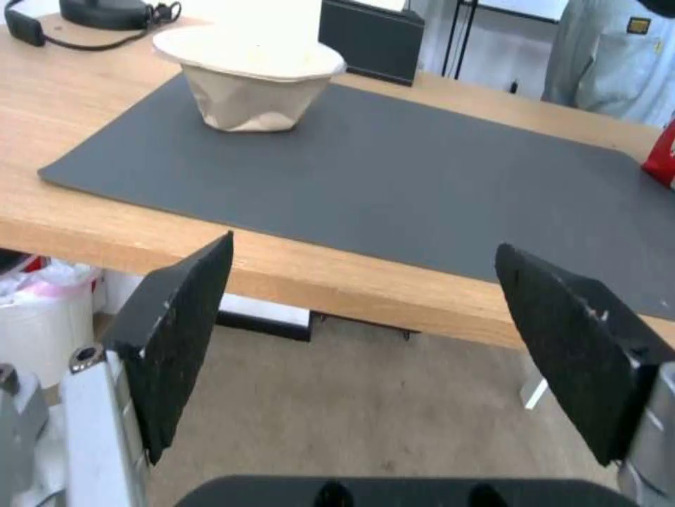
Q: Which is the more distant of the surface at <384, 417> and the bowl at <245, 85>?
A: The surface at <384, 417>
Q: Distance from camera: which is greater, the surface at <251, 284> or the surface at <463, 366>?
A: The surface at <463, 366>
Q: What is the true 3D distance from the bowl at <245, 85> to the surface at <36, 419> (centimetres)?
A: 31.1 centimetres
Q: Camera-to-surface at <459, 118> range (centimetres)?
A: 57.8 centimetres
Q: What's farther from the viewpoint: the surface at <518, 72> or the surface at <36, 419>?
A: The surface at <518, 72>
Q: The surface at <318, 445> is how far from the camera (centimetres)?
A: 97.3 centimetres
